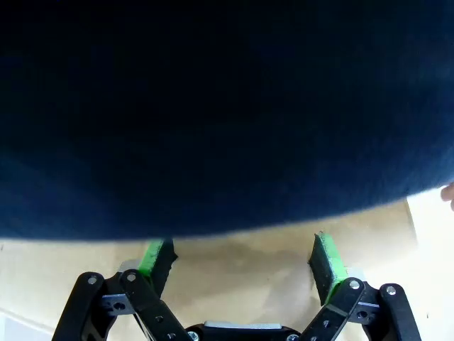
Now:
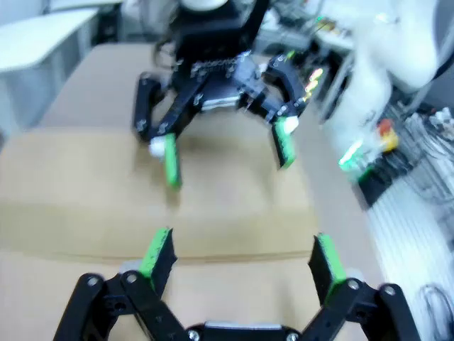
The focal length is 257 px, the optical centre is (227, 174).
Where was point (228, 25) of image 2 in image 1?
out of view
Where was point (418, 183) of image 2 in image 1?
out of view
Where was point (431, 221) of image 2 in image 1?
out of view
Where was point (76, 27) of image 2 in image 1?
out of view
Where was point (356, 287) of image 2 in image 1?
on the gripper
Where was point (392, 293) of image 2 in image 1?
on the gripper
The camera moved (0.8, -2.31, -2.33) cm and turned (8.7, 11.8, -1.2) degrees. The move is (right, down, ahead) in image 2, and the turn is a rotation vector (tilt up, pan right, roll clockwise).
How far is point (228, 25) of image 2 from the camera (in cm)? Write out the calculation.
Match in image 1: out of view, so can't triangulate
Depth ≈ 17.9 cm
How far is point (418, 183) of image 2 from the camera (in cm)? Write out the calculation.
Match in image 1: out of view, so can't triangulate
Depth ≈ 70.4 cm
